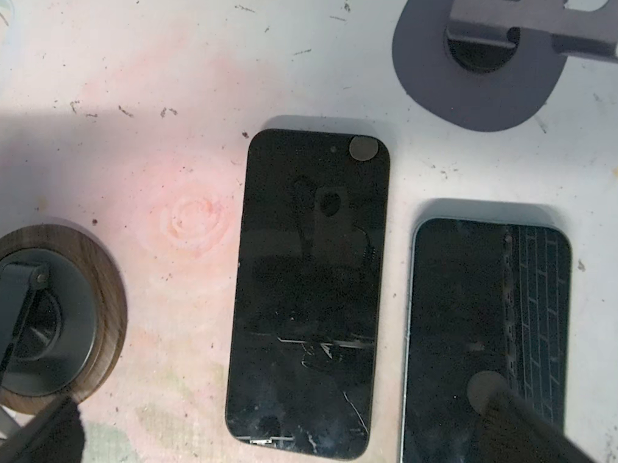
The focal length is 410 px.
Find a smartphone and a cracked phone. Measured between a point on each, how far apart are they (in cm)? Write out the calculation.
Smartphone: at (491, 273), depth ≈ 19.8 cm
Cracked phone: at (316, 177), depth ≈ 21.1 cm
Gap across the image ≈ 9.3 cm
Depth gap = 21.1 - 19.8 = 1.3 cm
Total distance = √(gap across the image² + depth gap²) = √(9.3² + 1.3²) = 9.4 cm
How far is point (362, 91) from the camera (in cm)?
21.8
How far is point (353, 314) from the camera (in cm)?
20.4
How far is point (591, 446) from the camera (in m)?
0.194
